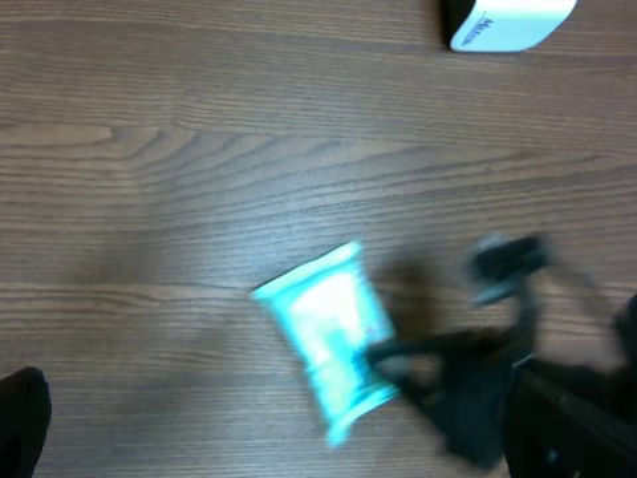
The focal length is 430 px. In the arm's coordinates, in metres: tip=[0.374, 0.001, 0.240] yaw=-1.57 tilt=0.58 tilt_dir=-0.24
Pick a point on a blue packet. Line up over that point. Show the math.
Blue packet: pixel (320, 298)
Where the gripper would land: (218, 317)
Gap right in the picture ≈ 0.081 m
Gap up in the picture ≈ 0.016 m
Picture right, in the arm's axes = (cos(yaw), sin(yaw)) = (cos(-1.57), sin(-1.57)) = (0.001, -1.000)
Picture up, in the arm's axes = (-sin(yaw), cos(yaw)) = (1.000, 0.001)
Move = gap right · picture right + gap up · picture up = 0.081 · (0.001, -1.000) + 0.016 · (1.000, 0.001) = (0.016, -0.081) m
Goal = tip + move = (0.374, 0.001) + (0.016, -0.081) = (0.390, -0.080) m
Length of the move = √(0.016² + (-0.081)²) = 0.083 m
Lined up already (within 0.02 m)? 0.083 ≥ 0.02, so no
